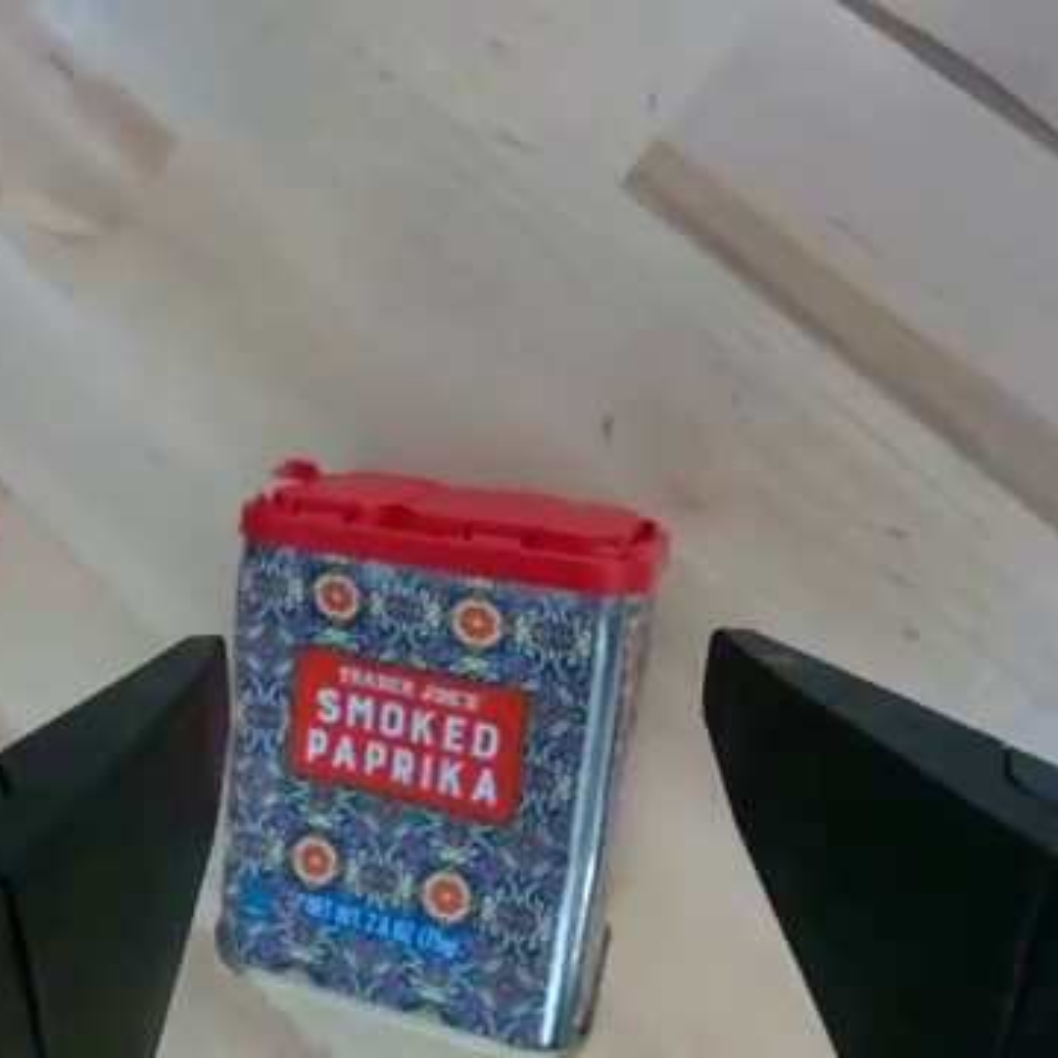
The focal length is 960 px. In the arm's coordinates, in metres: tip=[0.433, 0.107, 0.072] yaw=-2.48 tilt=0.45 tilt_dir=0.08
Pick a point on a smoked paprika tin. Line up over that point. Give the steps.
Smoked paprika tin: pixel (430, 762)
Where the gripper would land: (550, 629)
Offset right in the image ≈ -0.019 m
Offset up in the image ≈ -0.022 m
Image right, in the arm's axes = (cos(yaw), sin(yaw)) = (cos(-2.48), sin(-2.48)) = (-0.789, -0.614)
Image up, in the arm's axes = (-sin(yaw), cos(yaw)) = (0.614, -0.789)
Move = offset right × image right + offset up × image up = -0.019 × (-0.789, -0.614) + (-0.022) × (0.614, -0.789) = (0.001, 0.029) m
Target = tip + move = (0.433, 0.107) + (0.001, 0.029) = (0.434, 0.136) m
Length of the move = √(0.001² + 0.029²) = 0.029 m
Lined up before the move (within 0.02 m)? 0.029 ≥ 0.02, so no
